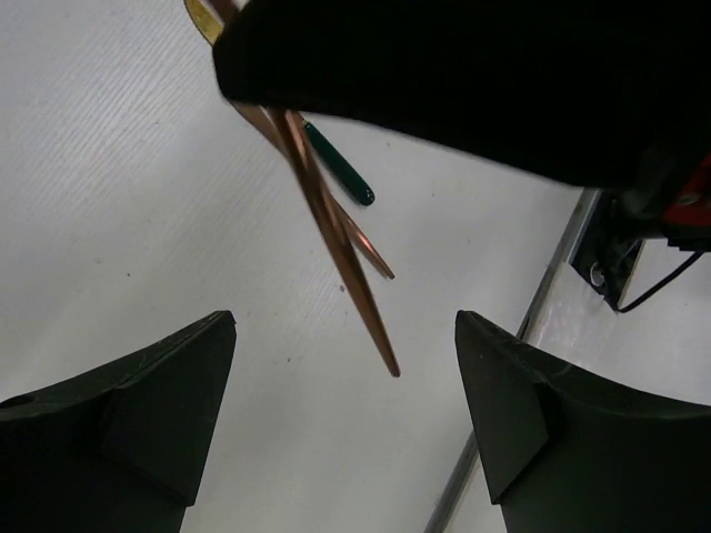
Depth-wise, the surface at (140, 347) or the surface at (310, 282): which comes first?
surface at (140, 347)
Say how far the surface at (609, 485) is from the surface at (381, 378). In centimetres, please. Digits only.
32.4
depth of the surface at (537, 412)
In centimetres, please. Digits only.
8.1
